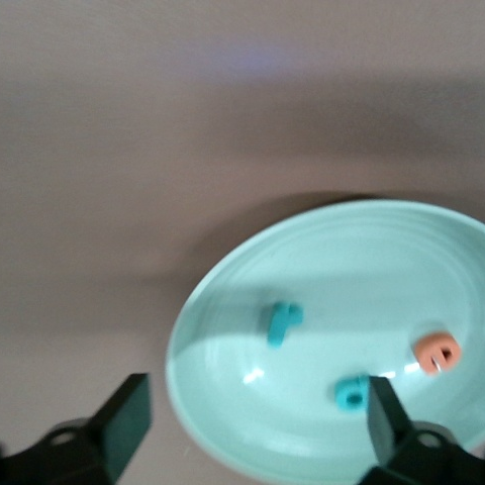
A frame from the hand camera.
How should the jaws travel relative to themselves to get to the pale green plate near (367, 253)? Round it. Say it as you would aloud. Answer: Two inches right / two inches up / two inches forward.
